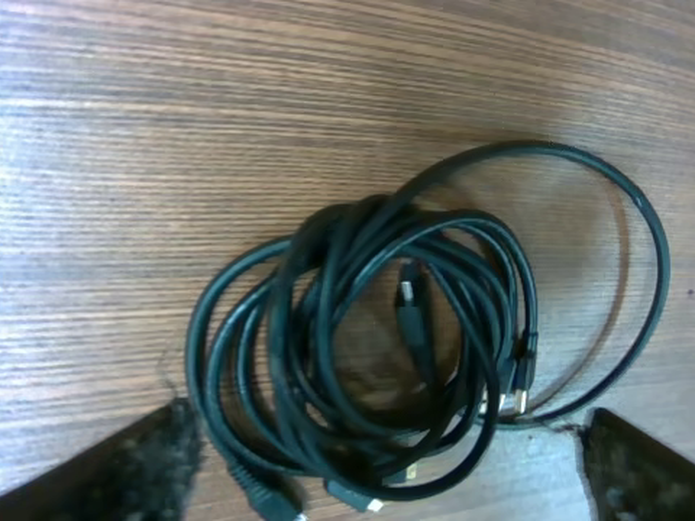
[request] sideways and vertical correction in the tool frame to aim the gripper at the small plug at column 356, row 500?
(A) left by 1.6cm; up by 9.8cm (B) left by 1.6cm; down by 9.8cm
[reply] (B) left by 1.6cm; down by 9.8cm
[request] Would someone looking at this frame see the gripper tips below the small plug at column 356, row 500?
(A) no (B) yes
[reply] (A) no
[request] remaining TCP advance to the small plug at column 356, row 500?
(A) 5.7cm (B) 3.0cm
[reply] (A) 5.7cm
